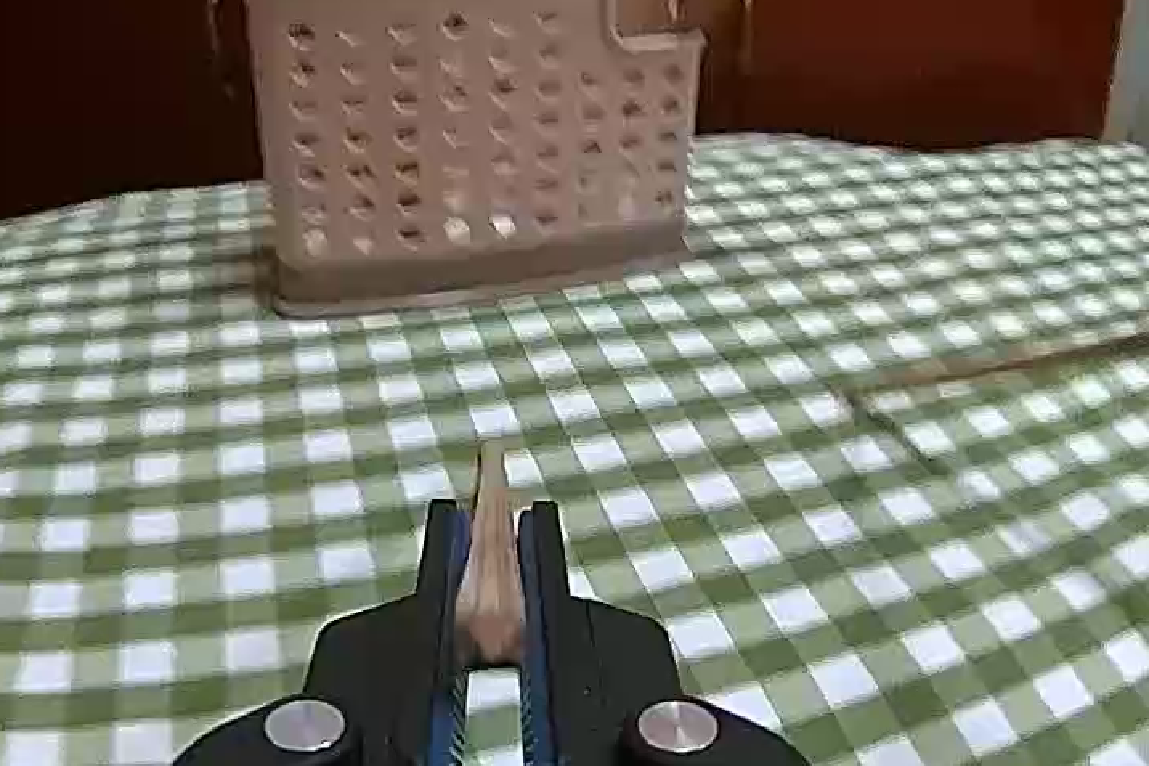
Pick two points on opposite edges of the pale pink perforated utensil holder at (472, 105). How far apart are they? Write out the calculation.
True size ≈ 18.3 cm
Edges: (258, 130), (698, 88)
Apparent size = sqrt((698 - 258)^2 + (130 - 88)^2) = 442 px
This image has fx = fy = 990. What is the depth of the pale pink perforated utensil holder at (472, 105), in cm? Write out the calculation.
Distance = focal length * true size / apparent size = 990 * 18.3 / 442 = 41.0 cm
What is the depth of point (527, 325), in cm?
39.8
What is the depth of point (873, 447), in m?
0.321
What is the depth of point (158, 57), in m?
0.828
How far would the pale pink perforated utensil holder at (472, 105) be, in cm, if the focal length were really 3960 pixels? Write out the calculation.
Distance = focal length * true size / apparent size = 3960 * 18.3 / 442 = 164.0 cm
